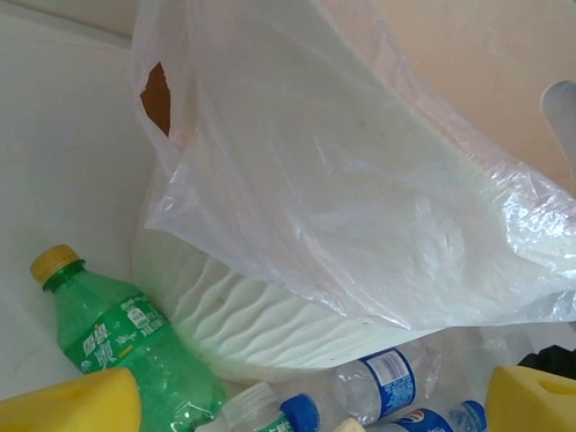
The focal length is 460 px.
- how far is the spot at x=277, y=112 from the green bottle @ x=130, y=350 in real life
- 0.21 m
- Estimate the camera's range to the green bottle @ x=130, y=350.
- 0.29 m
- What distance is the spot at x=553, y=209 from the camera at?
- 0.13 m
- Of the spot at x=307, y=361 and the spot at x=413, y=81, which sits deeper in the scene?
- the spot at x=307, y=361
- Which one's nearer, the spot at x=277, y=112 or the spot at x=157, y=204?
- the spot at x=277, y=112
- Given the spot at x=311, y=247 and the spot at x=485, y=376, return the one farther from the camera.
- the spot at x=485, y=376
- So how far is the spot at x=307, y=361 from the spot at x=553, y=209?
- 0.20 m
